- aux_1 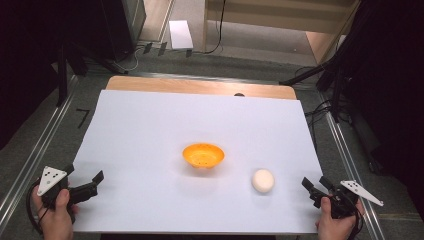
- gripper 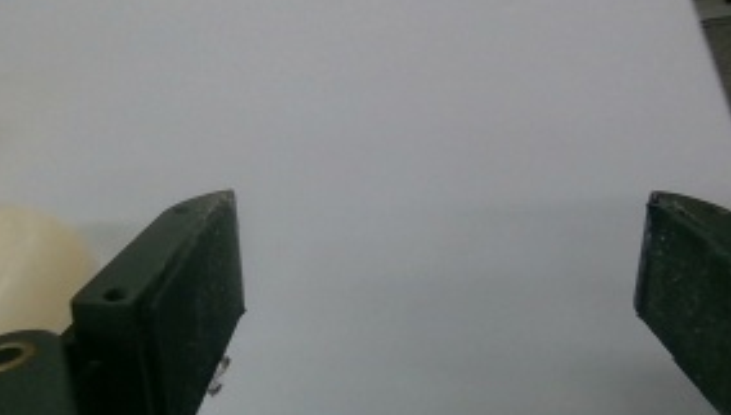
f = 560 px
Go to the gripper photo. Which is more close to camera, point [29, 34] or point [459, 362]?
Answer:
point [459, 362]
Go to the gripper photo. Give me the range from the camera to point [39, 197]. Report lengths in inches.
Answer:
9.5
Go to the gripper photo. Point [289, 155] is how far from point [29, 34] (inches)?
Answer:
11.6
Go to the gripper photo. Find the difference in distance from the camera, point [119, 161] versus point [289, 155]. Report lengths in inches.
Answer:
1.5
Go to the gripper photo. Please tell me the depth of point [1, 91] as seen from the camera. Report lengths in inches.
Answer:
13.3
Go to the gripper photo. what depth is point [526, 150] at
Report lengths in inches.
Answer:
6.3
